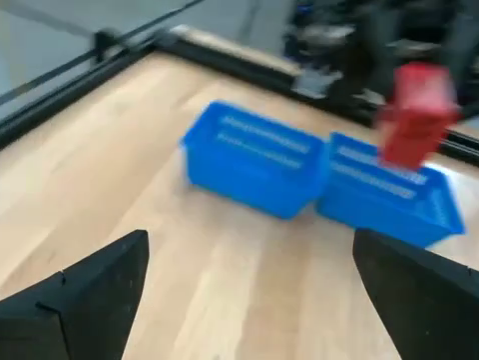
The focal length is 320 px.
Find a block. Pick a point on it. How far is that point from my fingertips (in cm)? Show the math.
Where the fingertips would meet: at (250, 239), depth ≈ 11.0 cm
Block: at (417, 111), depth ≈ 18.2 cm
Forward = object depth − fingertip depth = 18.2 − 11.0 = 7.2 cm
Right of the fingertips ≈ 10.2 cm
Down from the fingertips ≈ -6.0 cm
Total distance = √(forward² + right² + down²) = √(7.2² + 10.2² + (-6.0)²) = 13.9 cm
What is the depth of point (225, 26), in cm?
333.0
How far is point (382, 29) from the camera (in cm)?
23.9
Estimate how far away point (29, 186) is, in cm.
32.2
